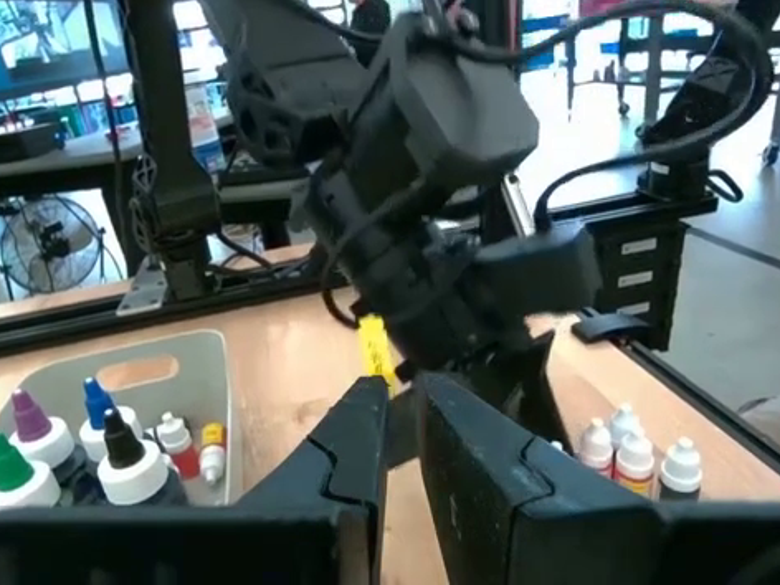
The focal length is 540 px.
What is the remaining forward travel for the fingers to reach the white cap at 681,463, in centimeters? Approximately 12.1 centimeters.
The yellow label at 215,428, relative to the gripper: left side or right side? Left, no doubt.
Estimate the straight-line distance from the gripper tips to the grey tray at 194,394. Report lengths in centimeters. The fingertips are 30.3 centimeters from the grey tray at 194,394.
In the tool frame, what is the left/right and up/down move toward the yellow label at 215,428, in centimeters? To center the yellow label at 215,428 on the tool axis, the gripper moves 10.1 centimeters left and 15.8 centimeters down.
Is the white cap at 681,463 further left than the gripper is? No
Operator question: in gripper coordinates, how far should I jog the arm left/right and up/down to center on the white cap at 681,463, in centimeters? The in-plane displacement from the gripper axis to the white cap at 681,463 amounts to 15.5 centimeters right and 11.3 centimeters down.
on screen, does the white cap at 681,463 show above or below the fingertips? In the picture, the white cap at 681,463 is below the fingertips.
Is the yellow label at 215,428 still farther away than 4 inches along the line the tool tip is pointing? Yes
